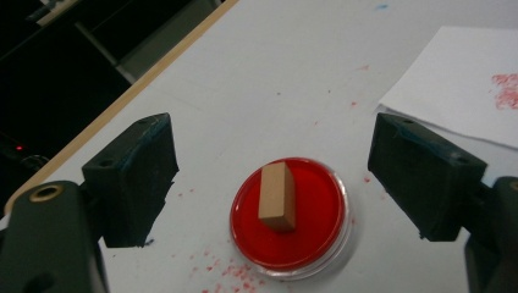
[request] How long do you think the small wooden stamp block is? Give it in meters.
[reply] Roughly 0.04 meters.
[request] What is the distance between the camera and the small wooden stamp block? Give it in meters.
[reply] Somewhere near 0.15 meters.
